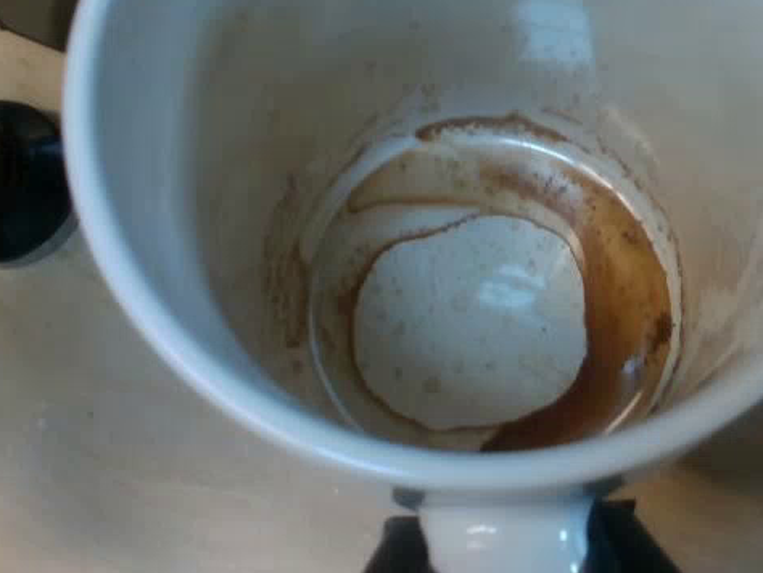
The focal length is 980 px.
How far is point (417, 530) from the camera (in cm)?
10.6
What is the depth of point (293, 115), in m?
0.139
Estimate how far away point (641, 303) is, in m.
0.156
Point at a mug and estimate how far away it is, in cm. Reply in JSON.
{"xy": [206, 277], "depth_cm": 11.9}
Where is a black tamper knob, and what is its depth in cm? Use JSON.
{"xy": [5, 181], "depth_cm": 28.5}
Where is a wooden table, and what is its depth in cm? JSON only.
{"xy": [158, 567], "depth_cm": 28.0}
